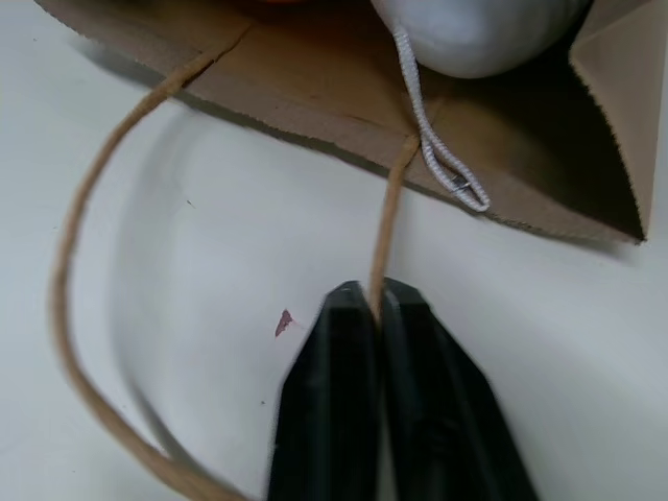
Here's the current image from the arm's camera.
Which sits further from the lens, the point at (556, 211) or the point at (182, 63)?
The point at (182, 63).
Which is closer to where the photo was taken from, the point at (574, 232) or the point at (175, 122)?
The point at (574, 232).
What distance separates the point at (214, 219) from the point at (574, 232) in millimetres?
Approximately 104mm.
